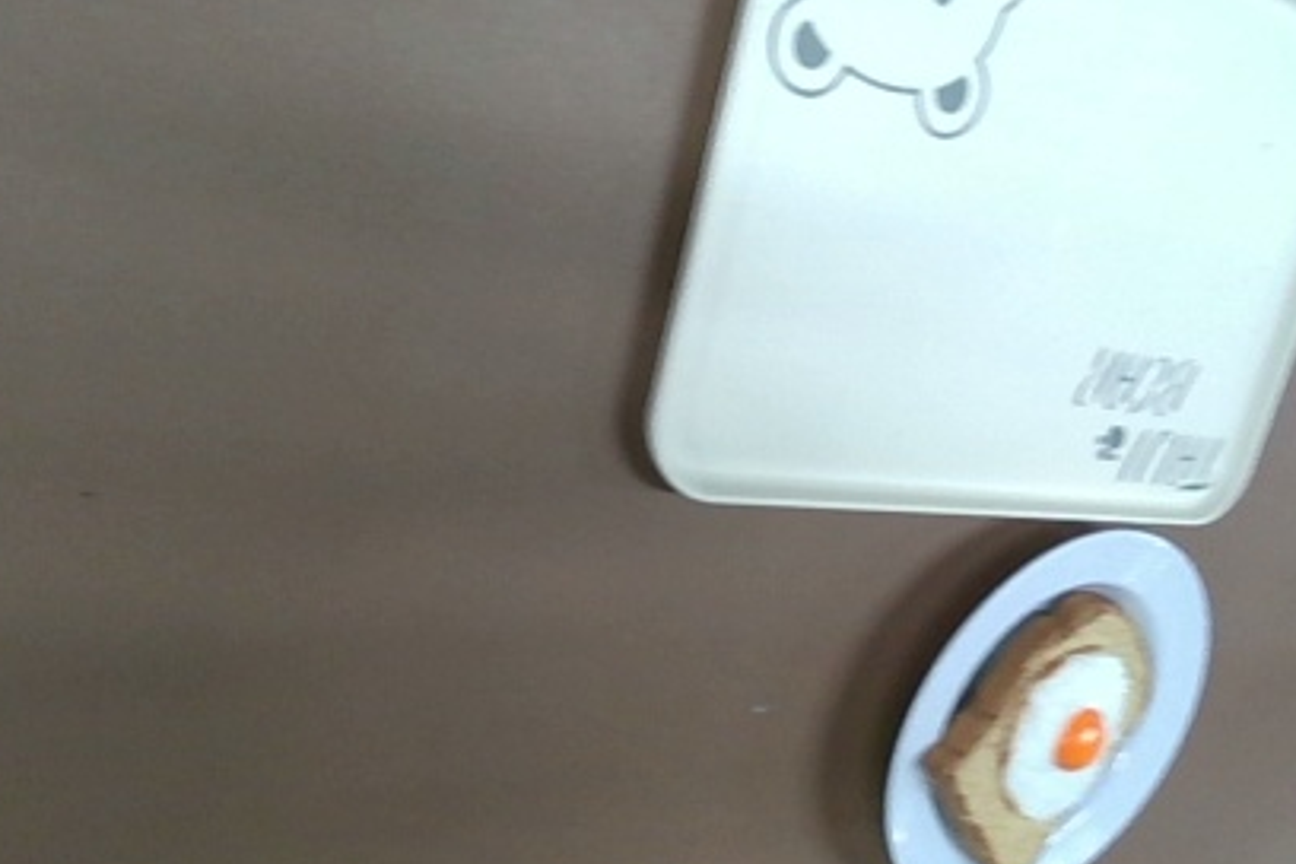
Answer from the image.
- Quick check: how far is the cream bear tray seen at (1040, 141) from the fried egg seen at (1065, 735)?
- around 27.7 centimetres
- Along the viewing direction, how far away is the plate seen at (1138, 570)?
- around 62.7 centimetres
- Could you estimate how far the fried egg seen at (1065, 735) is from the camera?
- around 59.7 centimetres
